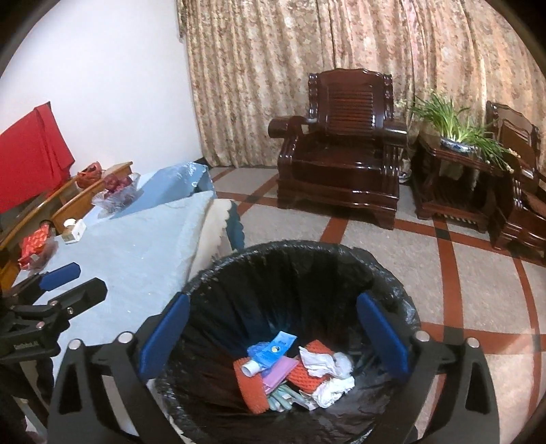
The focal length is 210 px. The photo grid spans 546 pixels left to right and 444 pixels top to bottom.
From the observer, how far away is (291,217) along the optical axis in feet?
4.621

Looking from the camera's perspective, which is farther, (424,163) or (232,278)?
(424,163)

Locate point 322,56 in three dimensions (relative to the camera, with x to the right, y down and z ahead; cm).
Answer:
(43.1, -153.5, 130.8)

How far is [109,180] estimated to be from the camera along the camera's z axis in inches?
26.36

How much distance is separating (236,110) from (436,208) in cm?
217.2

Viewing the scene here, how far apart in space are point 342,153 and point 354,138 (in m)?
0.306

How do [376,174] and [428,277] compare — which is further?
[376,174]

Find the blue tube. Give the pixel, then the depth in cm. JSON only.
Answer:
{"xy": [270, 352], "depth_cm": 38.8}

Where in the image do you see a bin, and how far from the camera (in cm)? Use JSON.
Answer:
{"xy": [293, 253], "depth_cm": 34.9}

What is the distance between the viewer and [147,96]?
5.244ft

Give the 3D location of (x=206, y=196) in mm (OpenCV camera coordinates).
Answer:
(-188, -102, 568)

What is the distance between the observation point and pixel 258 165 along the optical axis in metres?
2.392

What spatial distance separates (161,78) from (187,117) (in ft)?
2.144

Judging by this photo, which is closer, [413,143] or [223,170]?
[413,143]

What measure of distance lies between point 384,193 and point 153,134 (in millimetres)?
2271

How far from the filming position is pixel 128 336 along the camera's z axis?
0.065 metres

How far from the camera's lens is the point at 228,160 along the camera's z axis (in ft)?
8.184

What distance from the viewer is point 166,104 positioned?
73.32 inches

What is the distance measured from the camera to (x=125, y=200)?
71.9 cm
